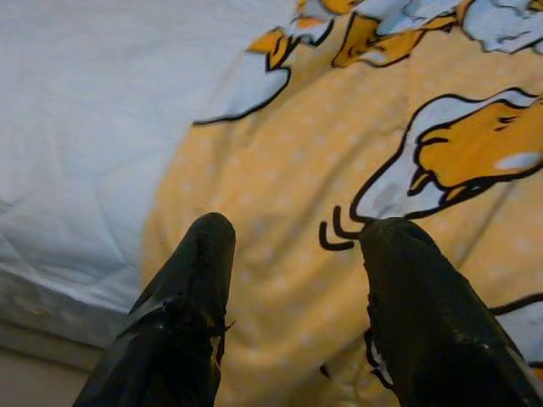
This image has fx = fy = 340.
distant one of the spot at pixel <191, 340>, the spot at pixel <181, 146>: the spot at pixel <181, 146>
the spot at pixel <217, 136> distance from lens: 31.1cm
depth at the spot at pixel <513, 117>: 24.5cm
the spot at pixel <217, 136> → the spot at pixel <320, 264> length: 15.5cm
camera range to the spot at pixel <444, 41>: 32.2cm
